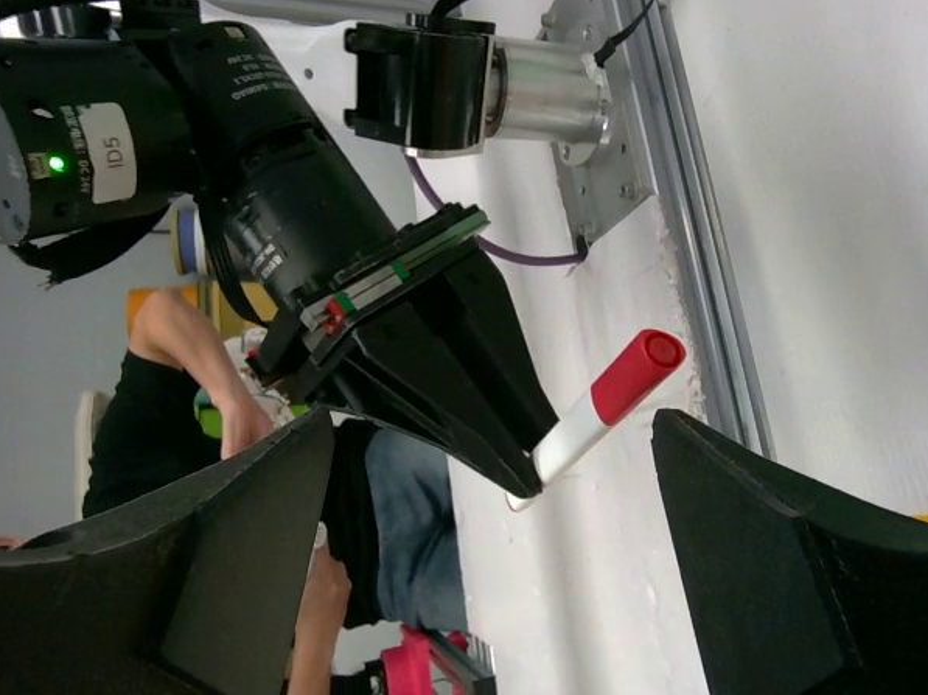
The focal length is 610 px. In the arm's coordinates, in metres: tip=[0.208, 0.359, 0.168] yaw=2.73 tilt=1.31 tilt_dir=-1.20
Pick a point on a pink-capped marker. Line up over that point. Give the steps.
Pink-capped marker: pixel (655, 353)
Spot straight below the gripper: (593, 411)
Gap right in the picture ~ 0.021 m
Gap up in the picture ~ 0.018 m
Picture right, in the arm's axes = (cos(yaw), sin(yaw)) = (cos(2.73), sin(2.73)) = (-0.916, 0.400)
Picture up, in the arm's axes = (-sin(yaw), cos(yaw)) = (-0.400, -0.916)
Move = gap right * picture right + gap up * picture up = 0.021 * (-0.916, 0.400) + 0.018 * (-0.400, -0.916) = (-0.026, -0.008) m
Goal = tip + move = (0.208, 0.359) + (-0.026, -0.008) = (0.182, 0.351) m
Length of the move = sqrt((-0.026)**2 + (-0.008)**2) = 0.027 m
Lined up to begin with (within 0.02 m)? 0.027 >= 0.02, so no
